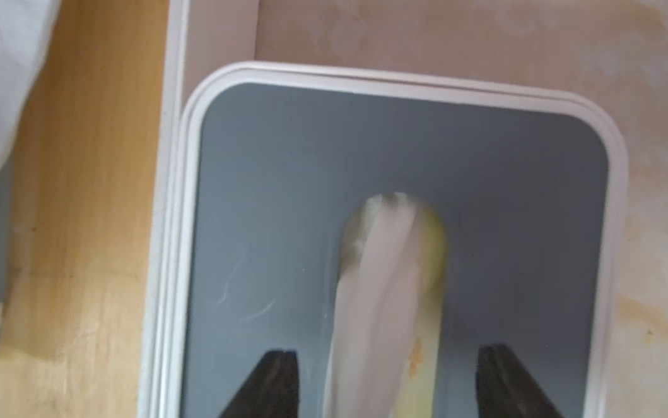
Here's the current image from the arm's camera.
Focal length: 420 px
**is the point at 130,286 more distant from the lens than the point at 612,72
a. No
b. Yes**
a. No

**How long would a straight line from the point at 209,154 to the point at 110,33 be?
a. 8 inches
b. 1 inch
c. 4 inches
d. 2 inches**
d. 2 inches

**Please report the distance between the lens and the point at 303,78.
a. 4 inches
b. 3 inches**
a. 4 inches

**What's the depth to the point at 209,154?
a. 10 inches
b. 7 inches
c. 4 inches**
c. 4 inches

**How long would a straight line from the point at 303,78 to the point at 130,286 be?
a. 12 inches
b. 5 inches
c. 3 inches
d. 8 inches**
c. 3 inches

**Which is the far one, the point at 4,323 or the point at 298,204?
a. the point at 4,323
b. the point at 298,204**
a. the point at 4,323

